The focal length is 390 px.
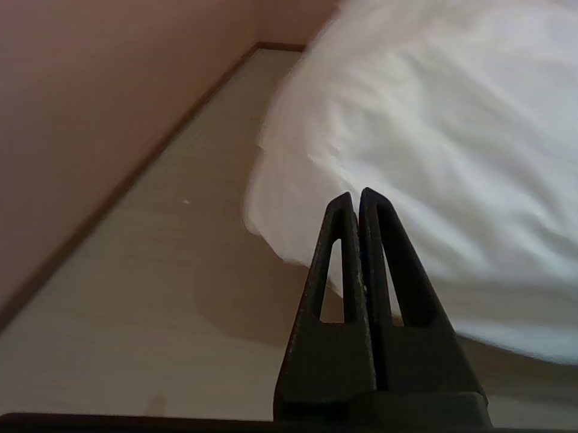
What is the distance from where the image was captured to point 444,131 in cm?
36.6

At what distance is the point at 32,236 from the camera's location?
38.50 inches

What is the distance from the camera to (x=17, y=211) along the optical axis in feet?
3.08

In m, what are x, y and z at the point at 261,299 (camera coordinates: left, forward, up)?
(0.061, 0.927, -0.196)

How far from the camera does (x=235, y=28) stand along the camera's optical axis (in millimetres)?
2146

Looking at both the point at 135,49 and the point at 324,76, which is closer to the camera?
the point at 324,76

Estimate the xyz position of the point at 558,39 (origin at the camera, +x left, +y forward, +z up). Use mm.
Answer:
(-345, 469, 228)

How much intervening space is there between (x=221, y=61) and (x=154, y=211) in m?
1.11

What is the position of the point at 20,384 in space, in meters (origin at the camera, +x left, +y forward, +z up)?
(0.529, 0.810, -0.333)

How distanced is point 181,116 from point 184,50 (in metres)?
0.27

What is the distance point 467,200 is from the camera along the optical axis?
0.35 metres

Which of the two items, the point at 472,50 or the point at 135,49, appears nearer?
the point at 472,50

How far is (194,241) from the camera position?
1088mm

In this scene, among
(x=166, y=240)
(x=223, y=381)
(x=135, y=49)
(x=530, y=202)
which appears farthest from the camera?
(x=135, y=49)

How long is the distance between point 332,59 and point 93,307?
0.80 m

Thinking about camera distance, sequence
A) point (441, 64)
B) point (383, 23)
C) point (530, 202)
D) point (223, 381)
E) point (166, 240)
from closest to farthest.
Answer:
1. point (530, 202)
2. point (441, 64)
3. point (383, 23)
4. point (223, 381)
5. point (166, 240)

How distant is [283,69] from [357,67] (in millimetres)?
1806

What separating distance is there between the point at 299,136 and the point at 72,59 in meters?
0.94

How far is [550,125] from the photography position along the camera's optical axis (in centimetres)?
34.4

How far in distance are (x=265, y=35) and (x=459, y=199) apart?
2607mm

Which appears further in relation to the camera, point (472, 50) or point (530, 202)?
point (472, 50)

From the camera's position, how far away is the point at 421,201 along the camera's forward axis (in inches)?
14.22

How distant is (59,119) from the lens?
1.03m
